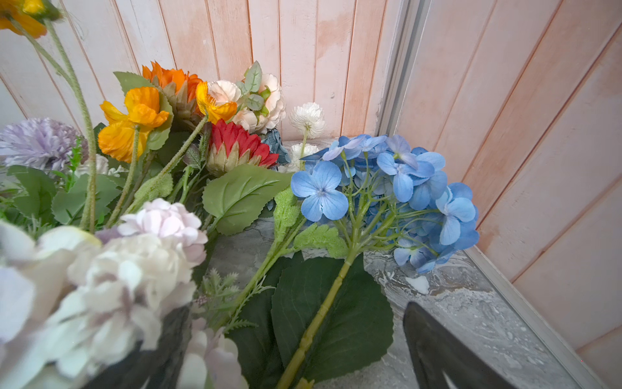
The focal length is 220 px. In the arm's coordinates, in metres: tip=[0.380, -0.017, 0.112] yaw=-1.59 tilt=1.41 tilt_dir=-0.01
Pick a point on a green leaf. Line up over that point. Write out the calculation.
Green leaf: at (236, 196)
Going straight down, the gripper lands at: (295, 380)
Offset right in the image: about -0.057 m
Offset up in the image: about 0.124 m
Image right, in the arm's axes = (cos(yaw), sin(yaw)) = (cos(-1.59), sin(-1.59)) = (-0.019, -1.000)
Image up, in the arm's axes = (-sin(yaw), cos(yaw)) = (1.000, -0.019)
Move = offset right * image right + offset up * image up = -0.057 * (-0.019, -1.000) + 0.124 * (1.000, -0.019) = (0.125, 0.055) m
Target = tip + move = (0.380, -0.017) + (0.125, 0.055) = (0.505, 0.038) m
Distance to move = sqrt(0.125^2 + 0.055^2) = 0.137 m
Lined up before the move (within 0.02 m)? 0.137 >= 0.02, so no
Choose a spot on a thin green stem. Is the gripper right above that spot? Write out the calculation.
Thin green stem: at (137, 131)
Going straight down, the gripper lands at: (295, 380)
Offset right in the image: about -0.143 m
Offset up in the image: about 0.145 m
Image right, in the arm's axes = (cos(yaw), sin(yaw)) = (cos(-1.59), sin(-1.59)) = (-0.019, -1.000)
Image up, in the arm's axes = (-sin(yaw), cos(yaw)) = (1.000, -0.019)
Move = offset right * image right + offset up * image up = -0.143 * (-0.019, -1.000) + 0.145 * (1.000, -0.019) = (0.148, 0.140) m
Target = tip + move = (0.380, -0.017) + (0.148, 0.140) = (0.528, 0.123) m
Distance to move = sqrt(0.148^2 + 0.140^2) = 0.204 m
Lined up (within 0.02 m)? 0.204 >= 0.02, so no
